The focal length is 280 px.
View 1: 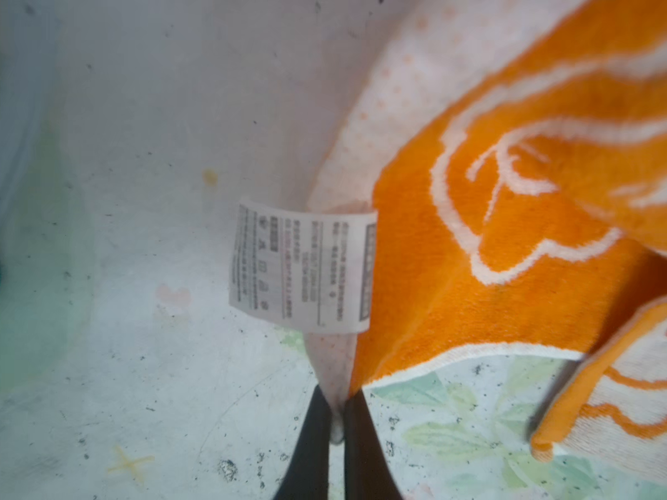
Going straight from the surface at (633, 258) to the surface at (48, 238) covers 26.5 cm.
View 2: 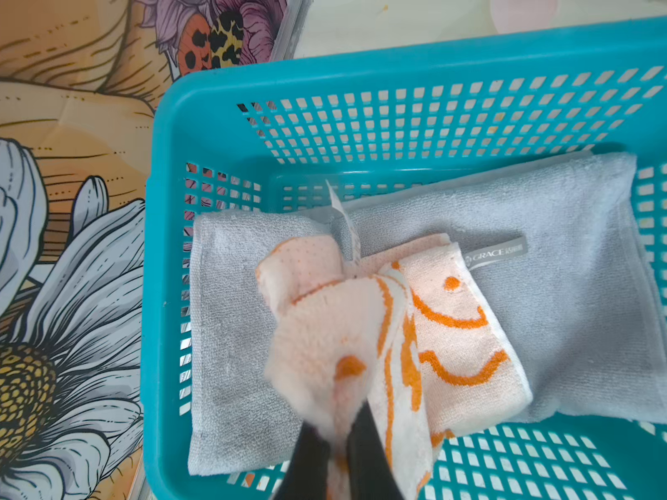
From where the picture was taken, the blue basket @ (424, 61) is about 14.7 cm away.
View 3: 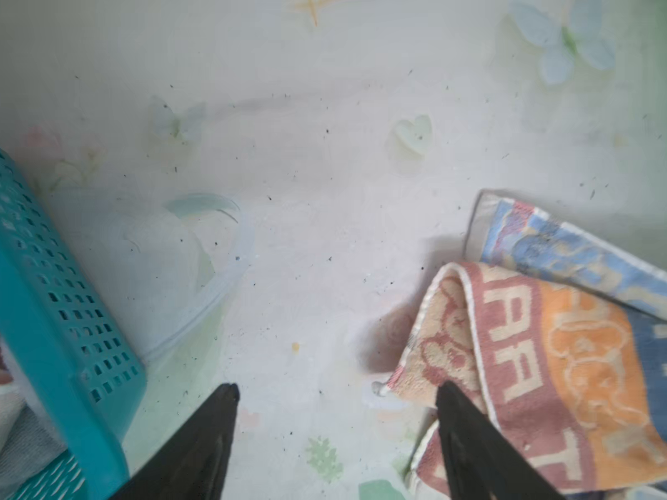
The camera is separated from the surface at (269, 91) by 22.9 cm.
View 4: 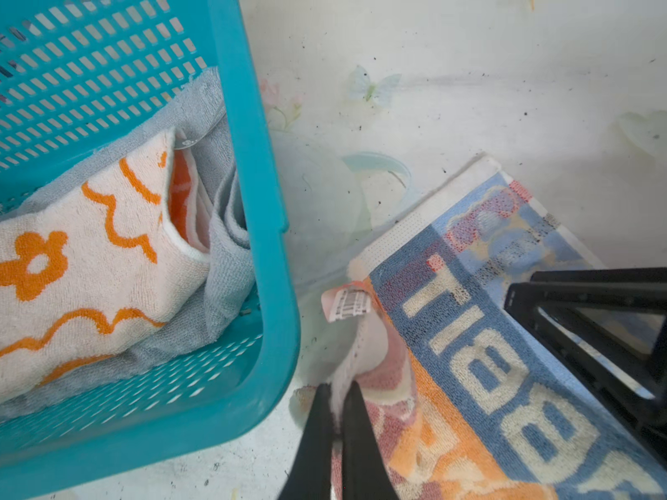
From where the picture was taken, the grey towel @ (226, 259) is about 15.4 cm away.
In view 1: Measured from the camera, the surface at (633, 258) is 12.6 cm away.
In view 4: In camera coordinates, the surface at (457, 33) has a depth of 22.4 cm.
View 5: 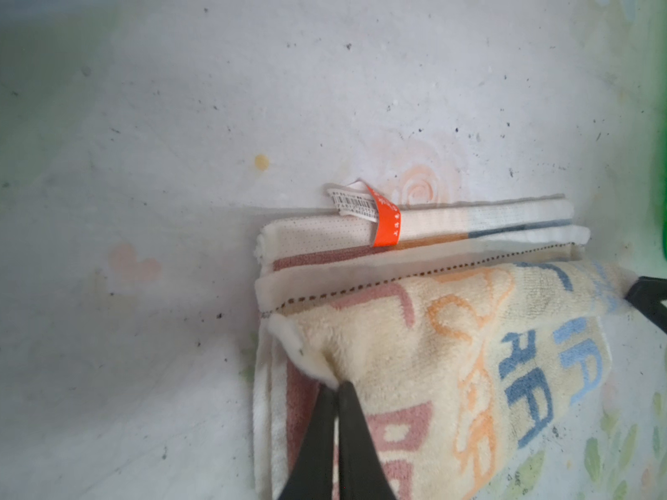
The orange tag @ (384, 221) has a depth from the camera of 13.2 cm.
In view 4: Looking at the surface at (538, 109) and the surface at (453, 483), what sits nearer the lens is the surface at (453, 483).
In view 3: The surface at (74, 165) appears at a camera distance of 20.9 cm.
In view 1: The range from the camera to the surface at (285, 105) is 10.9 cm.
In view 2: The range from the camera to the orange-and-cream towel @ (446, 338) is 20.4 cm.
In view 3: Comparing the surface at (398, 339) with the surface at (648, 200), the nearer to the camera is the surface at (398, 339).
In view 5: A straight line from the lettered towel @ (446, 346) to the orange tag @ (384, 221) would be 5.7 cm long.
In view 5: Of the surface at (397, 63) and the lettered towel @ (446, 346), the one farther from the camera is the surface at (397, 63).
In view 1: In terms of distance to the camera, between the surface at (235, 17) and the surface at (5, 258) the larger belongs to the surface at (5, 258).
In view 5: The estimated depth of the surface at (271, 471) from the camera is 10.9 cm.
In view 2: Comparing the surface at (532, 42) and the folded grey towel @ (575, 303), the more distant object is the folded grey towel @ (575, 303).
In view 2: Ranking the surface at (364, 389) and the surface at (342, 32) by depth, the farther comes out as the surface at (342, 32).
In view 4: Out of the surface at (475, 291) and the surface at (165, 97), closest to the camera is the surface at (475, 291).
